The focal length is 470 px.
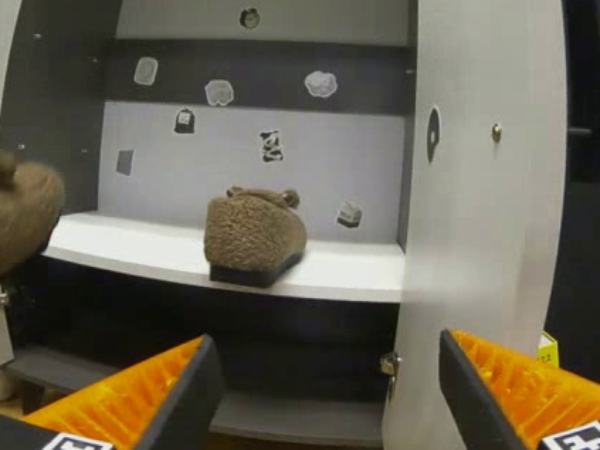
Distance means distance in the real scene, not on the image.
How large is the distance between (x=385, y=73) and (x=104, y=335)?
637 millimetres

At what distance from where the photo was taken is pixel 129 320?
69.8cm

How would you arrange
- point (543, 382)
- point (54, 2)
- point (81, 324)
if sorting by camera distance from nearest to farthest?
1. point (543, 382)
2. point (54, 2)
3. point (81, 324)

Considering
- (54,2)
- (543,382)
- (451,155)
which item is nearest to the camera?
(543,382)

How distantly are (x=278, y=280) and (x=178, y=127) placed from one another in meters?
0.422

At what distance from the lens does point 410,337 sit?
351 mm

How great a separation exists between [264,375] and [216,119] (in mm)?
453

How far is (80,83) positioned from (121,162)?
17.7 cm

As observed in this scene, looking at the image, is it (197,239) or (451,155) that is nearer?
(451,155)

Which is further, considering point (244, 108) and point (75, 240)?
point (244, 108)

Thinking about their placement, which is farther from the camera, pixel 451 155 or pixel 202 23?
pixel 202 23

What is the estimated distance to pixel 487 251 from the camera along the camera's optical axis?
0.185 m

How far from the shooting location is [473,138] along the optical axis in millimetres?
211

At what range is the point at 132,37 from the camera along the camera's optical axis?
0.705m

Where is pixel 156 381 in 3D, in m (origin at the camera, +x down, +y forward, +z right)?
(0.059, 0.134, -0.045)

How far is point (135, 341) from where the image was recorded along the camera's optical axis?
2.058 ft

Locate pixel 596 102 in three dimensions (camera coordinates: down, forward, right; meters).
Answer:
(-0.052, 0.158, 0.127)

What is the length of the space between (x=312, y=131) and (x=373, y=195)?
0.493ft

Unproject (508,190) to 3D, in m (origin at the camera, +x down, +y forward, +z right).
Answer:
(-0.012, 0.164, 0.081)

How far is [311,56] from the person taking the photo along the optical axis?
68.2cm

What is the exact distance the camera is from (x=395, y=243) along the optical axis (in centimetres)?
69.6

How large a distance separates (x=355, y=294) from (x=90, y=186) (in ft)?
1.755

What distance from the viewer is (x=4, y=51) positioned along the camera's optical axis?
1.396 ft
